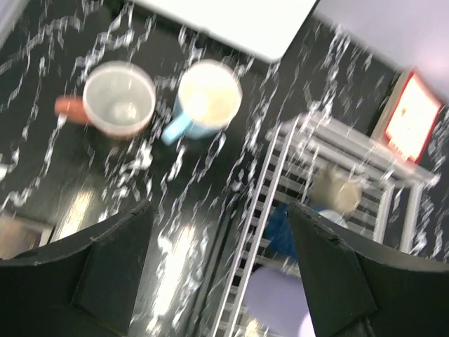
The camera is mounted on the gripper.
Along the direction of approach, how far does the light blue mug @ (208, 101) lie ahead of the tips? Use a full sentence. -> To be level with the light blue mug @ (208, 101), the gripper must still advance 21.4 centimeters.
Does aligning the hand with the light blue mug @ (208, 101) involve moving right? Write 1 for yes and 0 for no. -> 0
